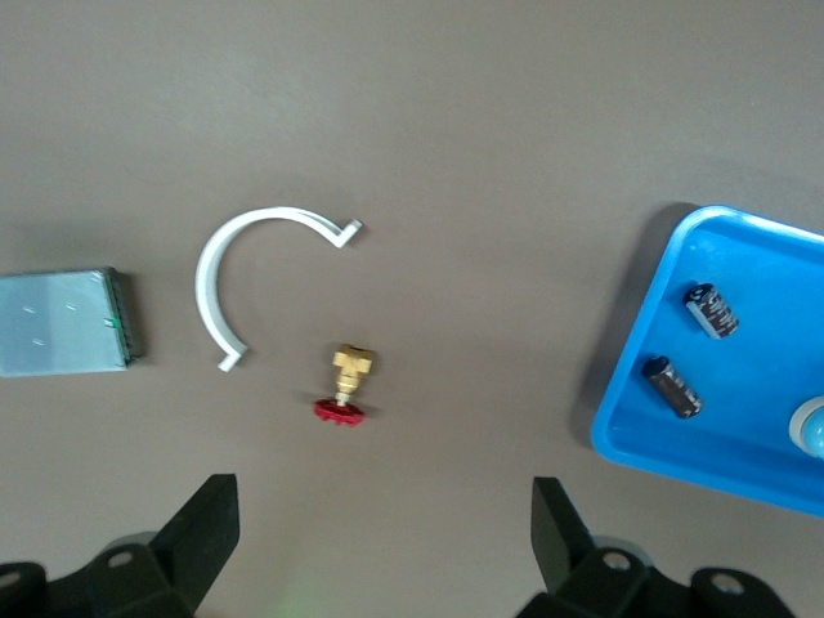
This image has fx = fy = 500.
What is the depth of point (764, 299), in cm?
48.2
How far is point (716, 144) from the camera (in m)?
0.446
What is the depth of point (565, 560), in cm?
11.4
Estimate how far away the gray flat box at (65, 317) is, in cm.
50.0
